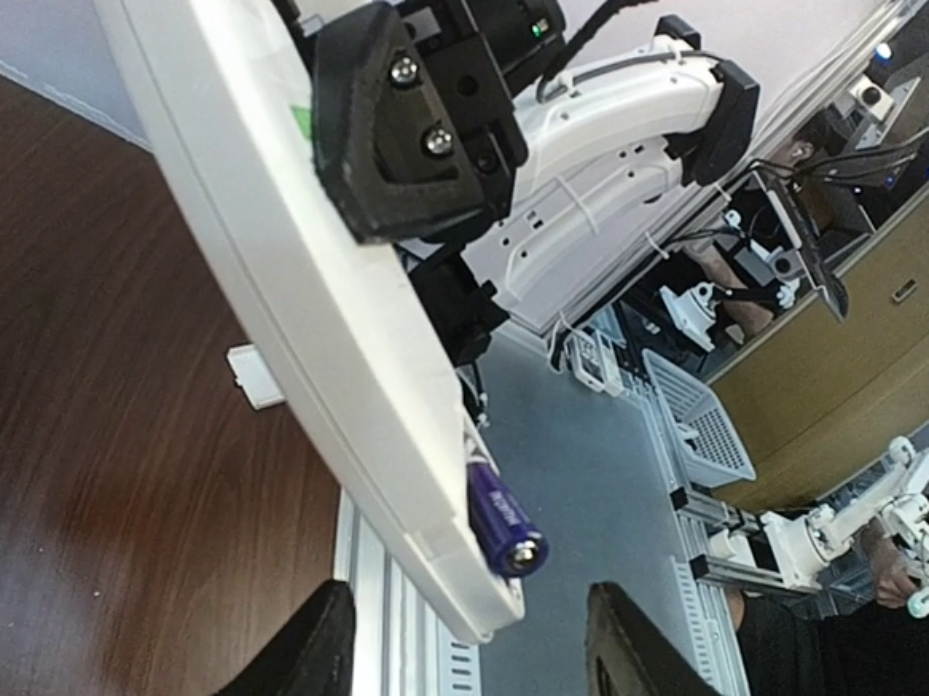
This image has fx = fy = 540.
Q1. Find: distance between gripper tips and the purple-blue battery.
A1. Around 1.9 cm, I'd say.

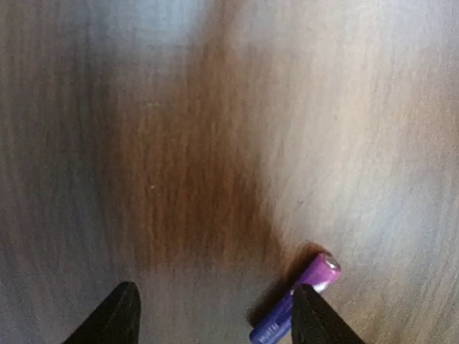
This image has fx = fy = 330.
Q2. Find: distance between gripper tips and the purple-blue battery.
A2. Around 3.8 cm, I'd say.

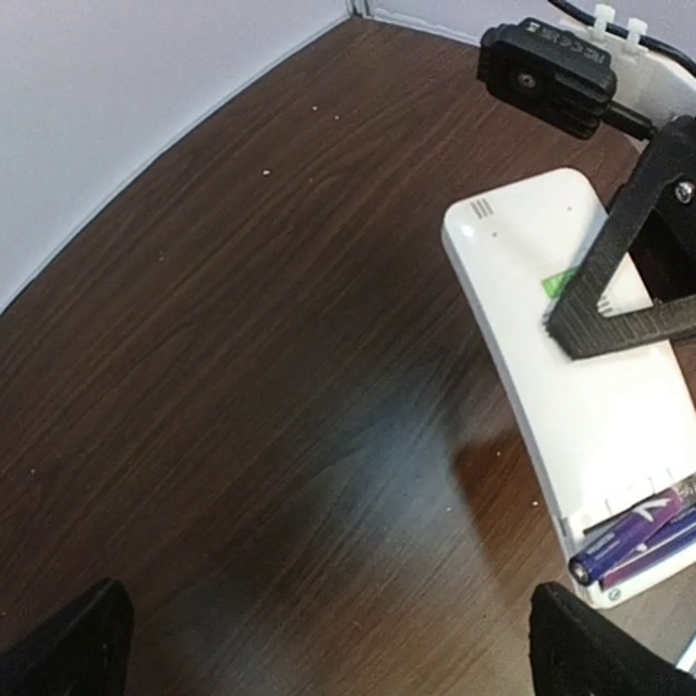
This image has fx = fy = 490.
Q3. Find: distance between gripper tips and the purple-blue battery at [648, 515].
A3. Around 10.1 cm, I'd say.

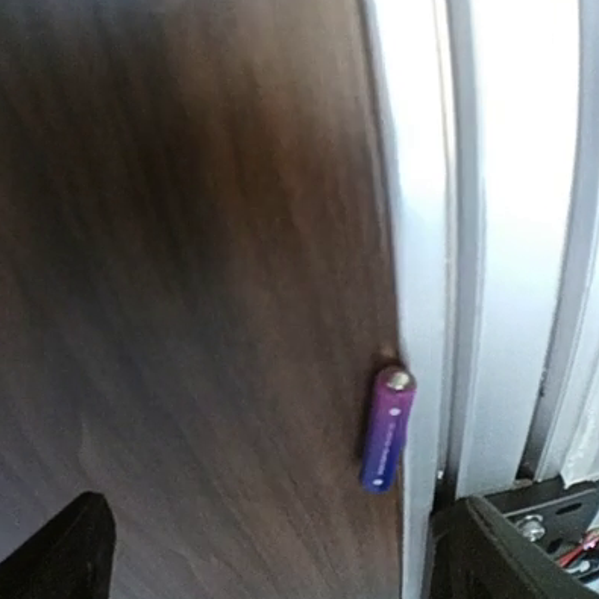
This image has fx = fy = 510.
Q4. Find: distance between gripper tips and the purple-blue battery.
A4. Around 4.5 cm, I'd say.

